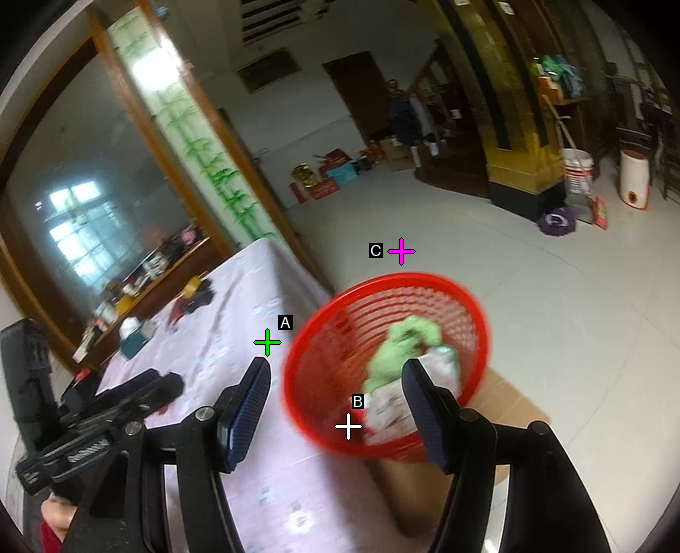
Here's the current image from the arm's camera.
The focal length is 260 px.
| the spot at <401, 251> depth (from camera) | 180.7 cm. |
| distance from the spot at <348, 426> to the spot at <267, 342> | 17.0 cm. |
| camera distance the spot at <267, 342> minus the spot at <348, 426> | 9.1 cm. |
